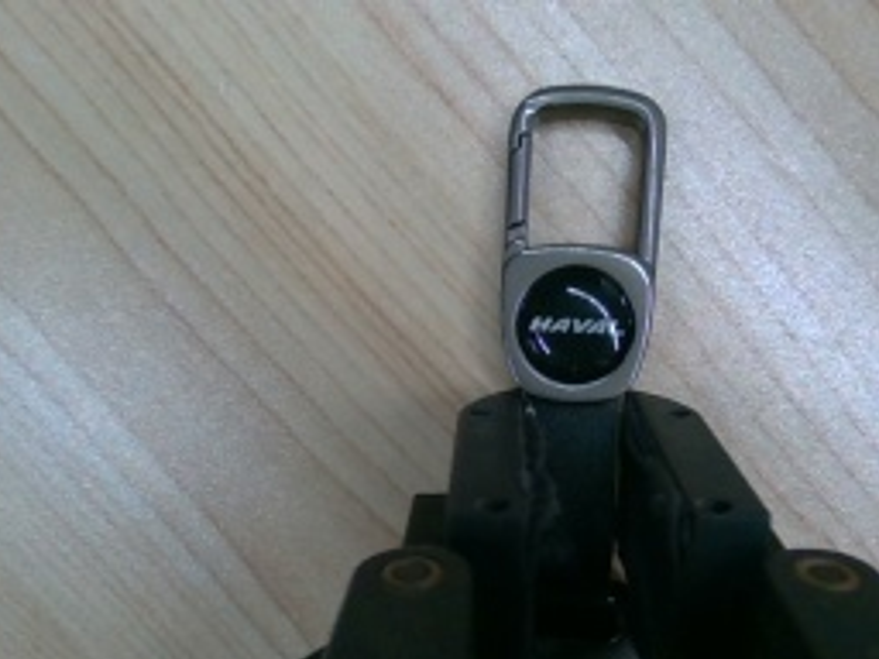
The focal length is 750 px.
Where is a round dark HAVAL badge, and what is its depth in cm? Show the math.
Location: (575, 317)
Edges: (535, 284), (615, 364)
Apparent size = √((615 − 535)² + (364 − 284)²) = 113 px
Real size ≈ 1.3 cm
Distance from the camera = focal length × real size ÷ apparent size = 750 × 1.3 ÷ 113 = 8.6 cm
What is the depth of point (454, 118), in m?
0.106
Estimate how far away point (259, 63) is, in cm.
10.5
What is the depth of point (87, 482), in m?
0.111
